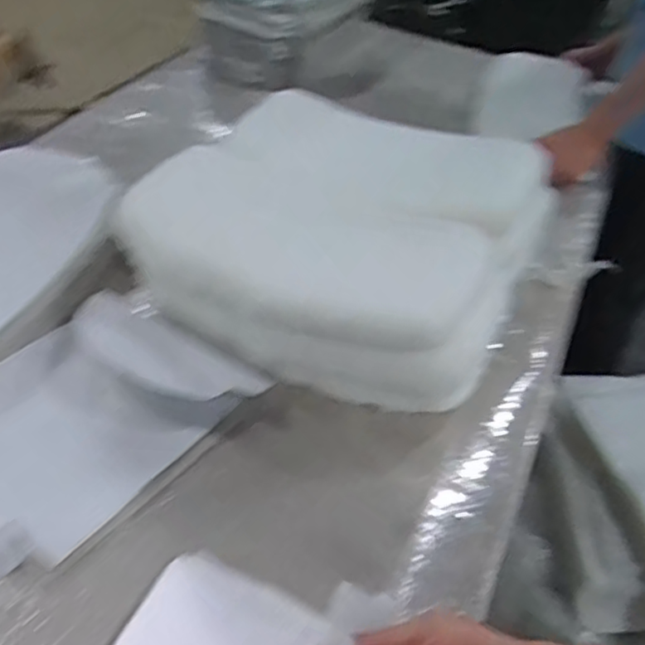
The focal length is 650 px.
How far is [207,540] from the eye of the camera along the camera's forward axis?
715 millimetres

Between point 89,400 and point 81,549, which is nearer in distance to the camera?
point 81,549

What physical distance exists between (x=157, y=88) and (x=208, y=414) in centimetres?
81.5

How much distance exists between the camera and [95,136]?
1.310m

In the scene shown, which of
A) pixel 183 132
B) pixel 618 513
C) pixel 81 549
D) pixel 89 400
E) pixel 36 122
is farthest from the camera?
pixel 36 122

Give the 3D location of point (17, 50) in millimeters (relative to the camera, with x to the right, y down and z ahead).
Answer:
(-949, -848, 2015)

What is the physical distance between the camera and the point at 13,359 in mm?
753

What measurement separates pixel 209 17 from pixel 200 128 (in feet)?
0.788

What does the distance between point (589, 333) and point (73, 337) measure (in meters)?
1.272

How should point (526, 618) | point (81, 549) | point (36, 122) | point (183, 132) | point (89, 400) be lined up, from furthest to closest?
1. point (36, 122)
2. point (183, 132)
3. point (526, 618)
4. point (89, 400)
5. point (81, 549)

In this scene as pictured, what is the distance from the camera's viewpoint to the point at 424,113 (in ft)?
4.568

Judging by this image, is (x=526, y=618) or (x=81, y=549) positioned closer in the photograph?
(x=81, y=549)

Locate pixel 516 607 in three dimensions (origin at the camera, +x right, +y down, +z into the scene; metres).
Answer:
(0.361, 0.529, 1.202)

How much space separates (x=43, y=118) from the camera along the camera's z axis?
219.7 cm

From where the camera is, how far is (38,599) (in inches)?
24.70

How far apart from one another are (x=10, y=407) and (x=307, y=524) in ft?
1.185

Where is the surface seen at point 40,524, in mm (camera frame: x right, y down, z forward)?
(-306, 219, 702)

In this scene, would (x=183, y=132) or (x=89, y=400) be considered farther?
(x=183, y=132)

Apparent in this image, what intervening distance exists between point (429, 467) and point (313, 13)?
1116mm

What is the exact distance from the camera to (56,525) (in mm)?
704

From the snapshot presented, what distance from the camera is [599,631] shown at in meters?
1.083

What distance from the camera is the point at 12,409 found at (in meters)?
0.734

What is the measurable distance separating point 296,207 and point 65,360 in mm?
370
